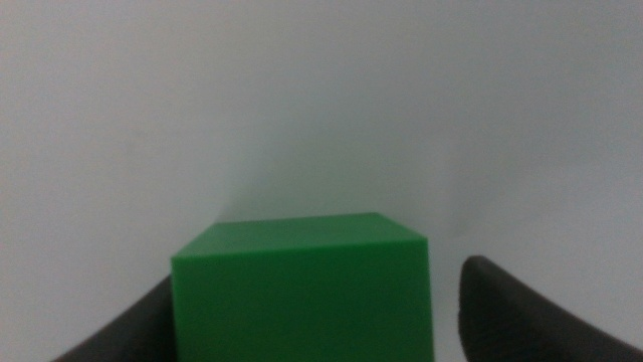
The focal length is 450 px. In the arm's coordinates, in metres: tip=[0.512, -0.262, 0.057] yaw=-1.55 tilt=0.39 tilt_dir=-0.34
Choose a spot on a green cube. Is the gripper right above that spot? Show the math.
Green cube: at (300, 292)
Going straight down, the gripper lands at: (336, 299)
Offset right in the picture ≈ -0.012 m
Offset up in the picture ≈ 0.008 m
Picture right, in the arm's axes = (cos(yaw), sin(yaw)) = (cos(-1.55), sin(-1.55)) = (0.021, -1.000)
Picture up, in the arm's axes = (-sin(yaw), cos(yaw)) = (1.000, 0.021)
Move = offset right × picture right + offset up × picture up = -0.012 × (0.021, -1.000) + 0.008 × (1.000, 0.021) = (0.008, 0.012) m
Goal = tip + move = (0.512, -0.262) + (0.008, 0.012) = (0.520, -0.250) m
Length of the move = √(0.008² + 0.012²) = 0.014 m
Lined up (within 0.02 m)? 0.014 < 0.02, so yes
